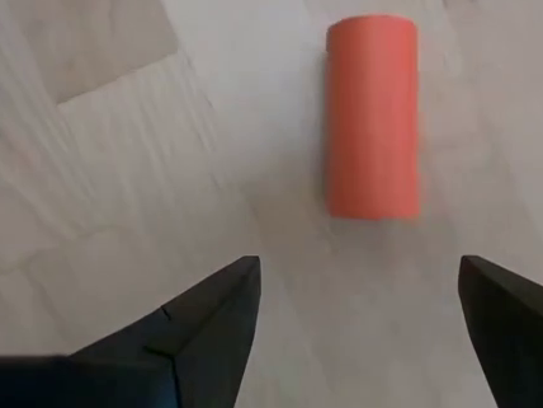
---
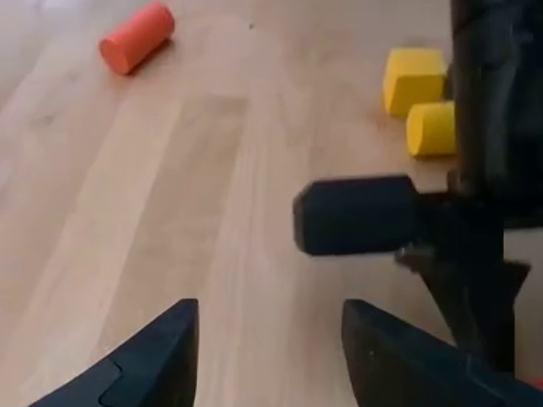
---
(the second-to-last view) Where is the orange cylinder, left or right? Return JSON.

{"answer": "right"}

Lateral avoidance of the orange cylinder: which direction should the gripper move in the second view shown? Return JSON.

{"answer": "right"}

